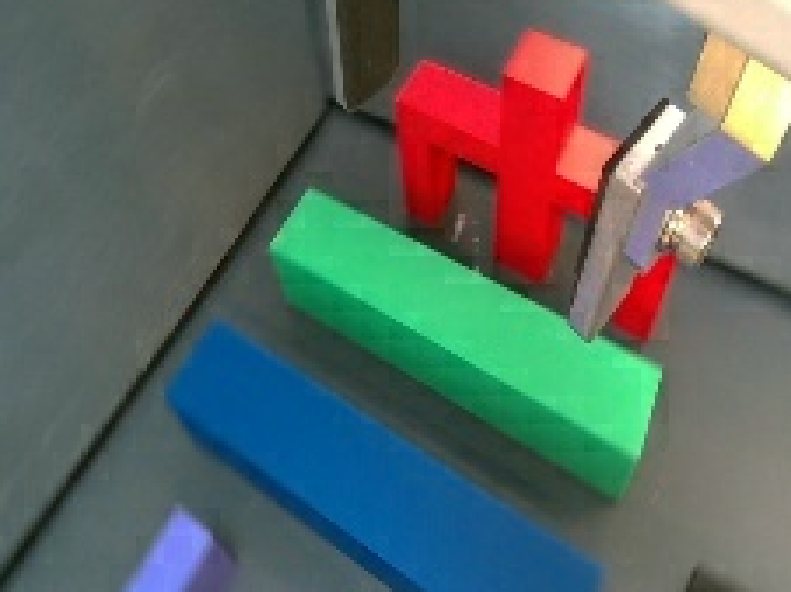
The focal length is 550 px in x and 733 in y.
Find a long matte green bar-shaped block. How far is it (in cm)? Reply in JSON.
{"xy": [502, 355], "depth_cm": 25.5}
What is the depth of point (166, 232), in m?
0.309
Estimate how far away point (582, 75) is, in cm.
25.8
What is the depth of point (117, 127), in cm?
29.8
